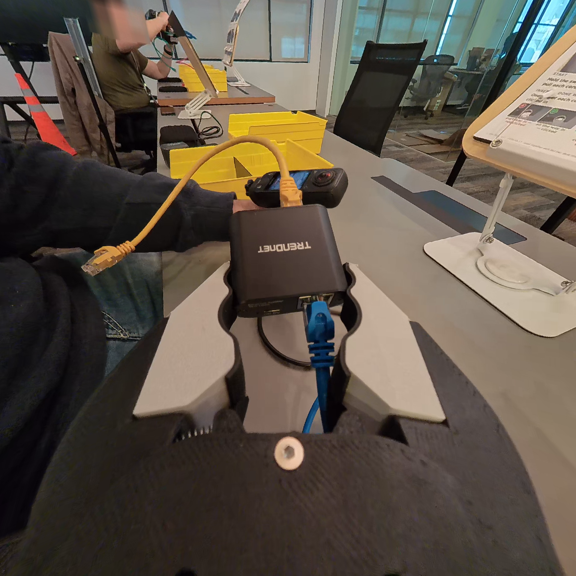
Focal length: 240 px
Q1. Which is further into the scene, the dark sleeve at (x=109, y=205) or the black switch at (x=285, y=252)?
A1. It would be the dark sleeve.

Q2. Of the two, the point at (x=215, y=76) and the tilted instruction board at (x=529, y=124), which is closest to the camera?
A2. The nearer one is the tilted instruction board at (x=529, y=124).

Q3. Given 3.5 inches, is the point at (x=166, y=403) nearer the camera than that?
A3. yep

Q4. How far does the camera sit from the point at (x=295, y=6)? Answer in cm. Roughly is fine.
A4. Its depth is about 386 centimeters.

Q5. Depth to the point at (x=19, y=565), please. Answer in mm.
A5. I'd estimate 39 millimeters.

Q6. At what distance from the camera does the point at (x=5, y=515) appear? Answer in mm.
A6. Its depth is about 183 millimeters.

